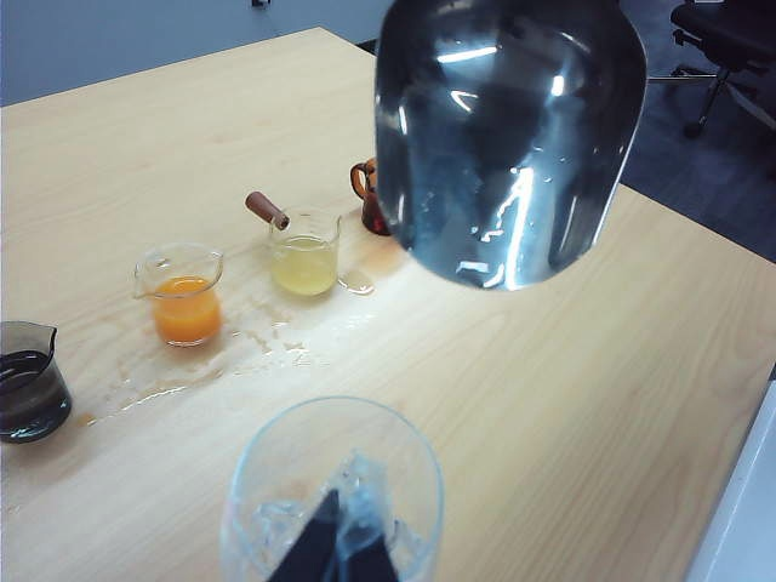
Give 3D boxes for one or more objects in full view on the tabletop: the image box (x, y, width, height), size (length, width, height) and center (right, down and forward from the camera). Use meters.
1. glass cup with orange liquid: [135, 242, 88, 105], [0.065, 0.061, 0.051], [-0.164, 0.005, 0.442] m
2. glass cup with yellow liquid: [270, 207, 71, 89], [0.098, 0.061, 0.042], [-0.077, -0.044, 0.514] m

